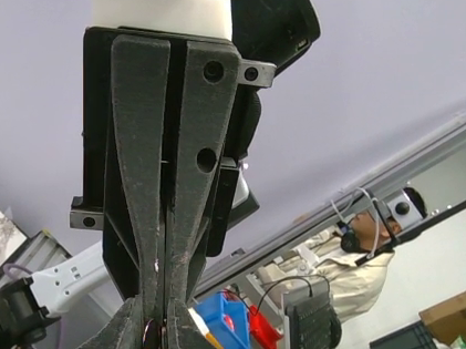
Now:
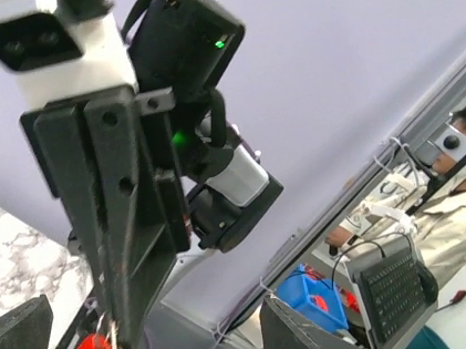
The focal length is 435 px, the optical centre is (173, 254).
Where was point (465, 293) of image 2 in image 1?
hidden
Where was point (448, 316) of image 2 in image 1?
out of view
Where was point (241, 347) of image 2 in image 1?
out of view
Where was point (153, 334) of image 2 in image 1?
[66, 318]
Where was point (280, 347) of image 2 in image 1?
on the gripper
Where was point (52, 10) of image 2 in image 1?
out of view
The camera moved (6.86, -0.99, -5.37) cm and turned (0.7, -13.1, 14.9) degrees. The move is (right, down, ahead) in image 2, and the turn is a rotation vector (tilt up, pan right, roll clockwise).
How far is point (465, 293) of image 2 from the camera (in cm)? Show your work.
Same point in image 1: hidden, so can't triangulate
Depth ≈ 271.1 cm
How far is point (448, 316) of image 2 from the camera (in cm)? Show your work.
Same point in image 1: out of view, so can't triangulate
Depth ≈ 274.2 cm
